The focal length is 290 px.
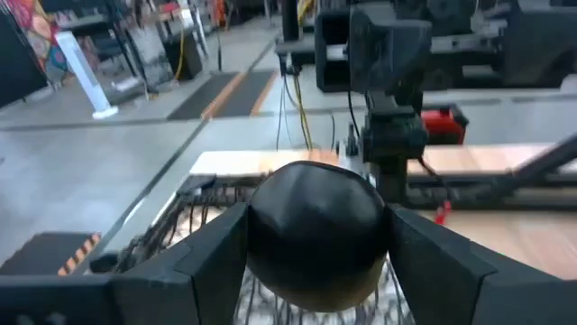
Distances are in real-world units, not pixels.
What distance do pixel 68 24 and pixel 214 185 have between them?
3667 mm

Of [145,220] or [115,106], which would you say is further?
[115,106]

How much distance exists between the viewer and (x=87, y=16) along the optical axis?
3170mm

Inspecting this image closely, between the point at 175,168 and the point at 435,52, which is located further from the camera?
the point at 175,168

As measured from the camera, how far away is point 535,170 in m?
0.381

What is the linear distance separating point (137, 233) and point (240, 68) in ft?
9.145

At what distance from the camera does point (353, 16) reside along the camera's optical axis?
200 mm

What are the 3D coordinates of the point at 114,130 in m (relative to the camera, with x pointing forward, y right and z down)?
(2.956, -1.797, -0.354)

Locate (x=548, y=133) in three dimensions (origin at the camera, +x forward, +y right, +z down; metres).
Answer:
(1.908, 1.702, -0.211)

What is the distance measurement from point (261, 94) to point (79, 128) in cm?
200.3

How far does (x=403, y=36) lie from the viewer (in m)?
0.164

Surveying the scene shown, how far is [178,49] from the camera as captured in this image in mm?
3675

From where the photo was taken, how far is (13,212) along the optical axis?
6.787ft

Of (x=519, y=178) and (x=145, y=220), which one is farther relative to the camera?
(x=145, y=220)

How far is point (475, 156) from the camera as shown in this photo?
52.9 cm

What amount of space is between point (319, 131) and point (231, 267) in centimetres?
233.6

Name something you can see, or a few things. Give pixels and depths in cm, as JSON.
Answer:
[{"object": "dark plum", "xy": [315, 234], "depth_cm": 9.2}]

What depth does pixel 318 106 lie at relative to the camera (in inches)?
107.95
